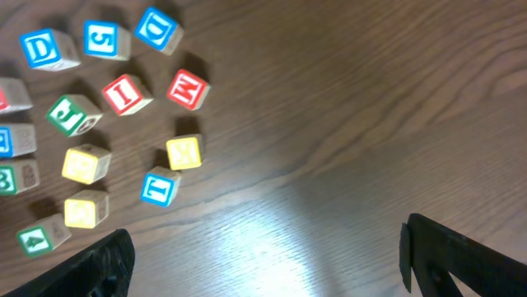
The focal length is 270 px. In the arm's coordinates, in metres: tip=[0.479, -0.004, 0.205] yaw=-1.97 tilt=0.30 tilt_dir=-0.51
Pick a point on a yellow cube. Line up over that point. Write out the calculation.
Yellow cube: at (184, 145)
Spot straight below the gripper: (255, 154)
Error right in the picture: about -0.072 m
Error up in the picture: about 0.014 m
Picture right, in the arm's axes = (cos(yaw), sin(yaw)) = (cos(-1.97), sin(-1.97)) = (-0.389, -0.921)
Picture up, in the arm's axes = (-sin(yaw), cos(yaw)) = (0.921, -0.389)
Move = error right * picture right + error up * picture up = -0.072 * (-0.389, -0.921) + 0.014 * (0.921, -0.389) = (0.041, 0.061) m
Goal = tip + move = (0.479, -0.004) + (0.041, 0.061) = (0.520, 0.057) m
Length of the move = sqrt(0.041^2 + 0.061^2) = 0.073 m
Lined up before moving (within 0.02 m)? 0.073 >= 0.02, so no
